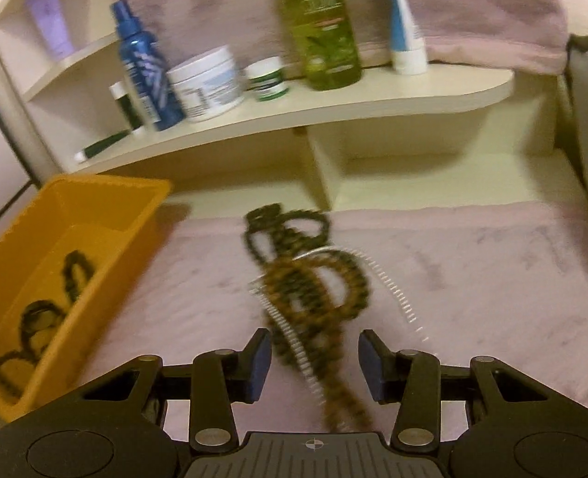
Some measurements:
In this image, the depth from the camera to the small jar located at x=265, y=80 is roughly 28.4 cm.
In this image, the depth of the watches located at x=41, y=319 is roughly 28.3 cm.
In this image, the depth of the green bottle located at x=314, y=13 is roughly 22.5 cm.
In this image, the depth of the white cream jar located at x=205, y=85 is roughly 28.8 cm.
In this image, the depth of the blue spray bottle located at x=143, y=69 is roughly 30.0 cm.
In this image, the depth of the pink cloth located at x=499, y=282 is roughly 19.9 cm.
